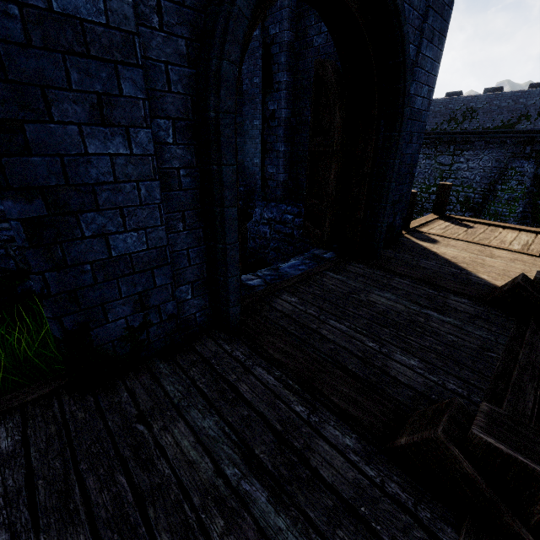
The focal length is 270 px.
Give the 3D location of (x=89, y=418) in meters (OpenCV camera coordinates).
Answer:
(-1.40, 1.15, 2.09)

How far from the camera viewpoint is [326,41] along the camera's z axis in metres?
5.61

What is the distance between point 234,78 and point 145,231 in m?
1.41

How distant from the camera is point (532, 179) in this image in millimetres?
20172

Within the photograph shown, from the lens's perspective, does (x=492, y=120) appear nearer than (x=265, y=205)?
No

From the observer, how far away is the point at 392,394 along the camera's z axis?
2352 mm

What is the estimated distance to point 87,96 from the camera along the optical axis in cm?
174

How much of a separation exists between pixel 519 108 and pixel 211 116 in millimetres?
27229

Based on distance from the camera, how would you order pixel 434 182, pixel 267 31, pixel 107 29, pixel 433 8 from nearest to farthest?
pixel 107 29 < pixel 433 8 < pixel 267 31 < pixel 434 182

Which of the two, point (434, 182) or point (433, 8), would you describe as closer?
point (433, 8)

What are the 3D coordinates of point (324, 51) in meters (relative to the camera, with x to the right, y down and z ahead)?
(1.15, -4.62, 5.70)

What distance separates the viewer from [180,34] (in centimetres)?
202

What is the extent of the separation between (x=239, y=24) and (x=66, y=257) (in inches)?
84.4

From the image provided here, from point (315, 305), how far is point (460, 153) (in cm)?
2687

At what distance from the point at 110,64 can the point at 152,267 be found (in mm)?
1459

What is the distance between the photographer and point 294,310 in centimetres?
354

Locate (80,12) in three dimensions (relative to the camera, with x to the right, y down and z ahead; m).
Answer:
(-1.12, -1.53, 1.60)

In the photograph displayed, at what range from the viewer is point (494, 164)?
21562mm

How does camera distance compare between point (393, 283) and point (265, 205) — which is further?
point (265, 205)

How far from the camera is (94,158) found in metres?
1.87

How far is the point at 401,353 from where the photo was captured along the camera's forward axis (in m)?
2.82

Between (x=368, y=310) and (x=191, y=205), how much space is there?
255cm

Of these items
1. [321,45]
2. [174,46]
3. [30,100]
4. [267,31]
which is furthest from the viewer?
[267,31]
